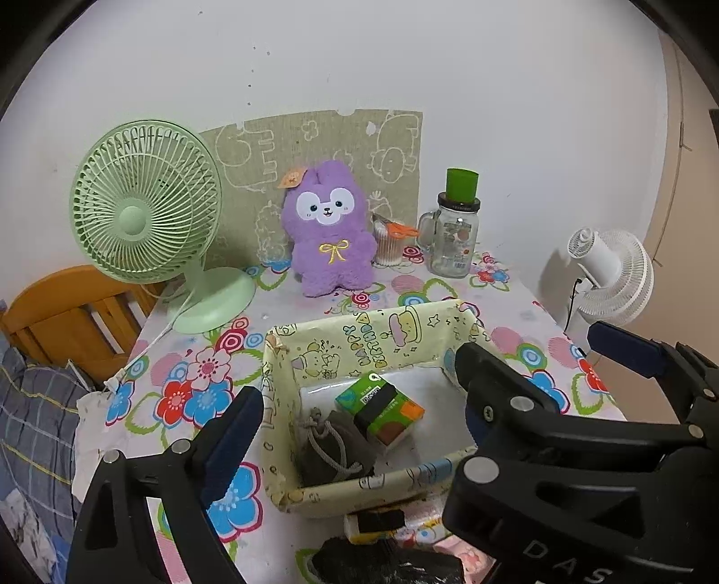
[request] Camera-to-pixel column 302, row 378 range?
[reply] 28.2 cm
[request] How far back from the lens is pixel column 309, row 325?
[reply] 24.7 cm
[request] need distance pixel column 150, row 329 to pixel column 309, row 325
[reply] 35.5 cm
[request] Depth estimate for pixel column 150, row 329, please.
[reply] 38.4 cm
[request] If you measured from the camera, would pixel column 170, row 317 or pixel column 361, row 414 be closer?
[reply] Pixel column 361, row 414
